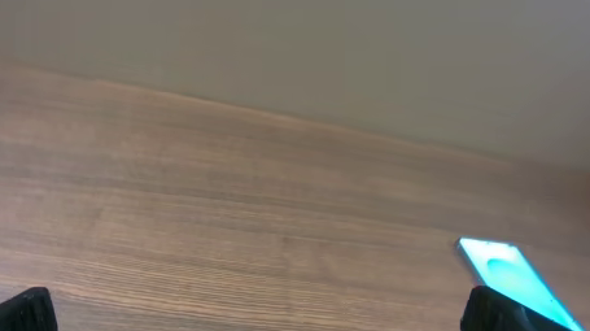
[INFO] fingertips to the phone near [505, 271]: 0.39 meters
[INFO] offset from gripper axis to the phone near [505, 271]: right 0.23 meters; down 0.20 meters
